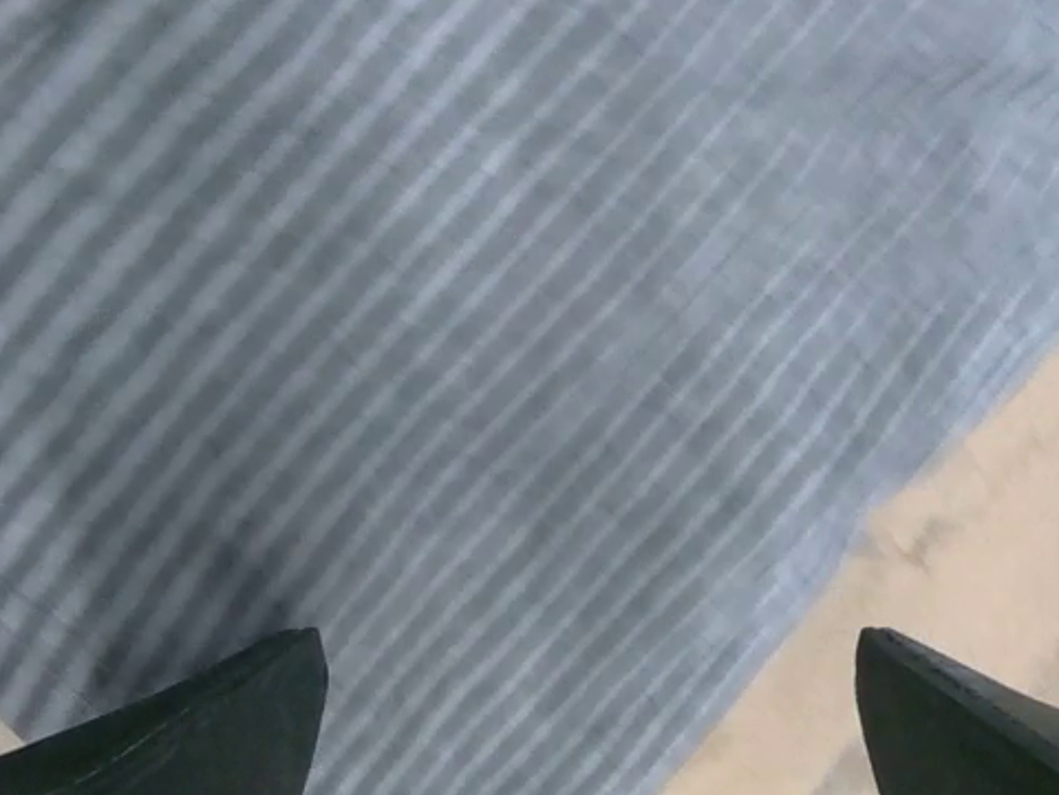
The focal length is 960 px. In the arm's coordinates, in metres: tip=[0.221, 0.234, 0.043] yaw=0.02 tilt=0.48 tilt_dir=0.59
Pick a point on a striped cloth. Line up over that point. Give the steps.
Striped cloth: at (376, 246)
Spot straight below the gripper: (511, 510)
Offset right in the picture ≈ -0.020 m
Offset up in the picture ≈ 0.052 m
Picture right, in the arm's axes = (cos(yaw), sin(yaw)) = (cos(0.02), sin(0.02)) = (1.000, 0.020)
Picture up, in the arm's axes = (-sin(yaw), cos(yaw)) = (-0.020, 1.000)
Move = offset right × picture right + offset up × picture up = -0.020 × (1.000, 0.020) + 0.052 × (-0.020, 1.000) = (-0.021, 0.052) m
Goal = tip + move = (0.221, 0.234) + (-0.021, 0.052) = (0.200, 0.286) m
Distance to move = √((-0.021)² + 0.052²) = 0.056 m
Already lined up (within 0.02 m)? 0.056 ≥ 0.02, so no
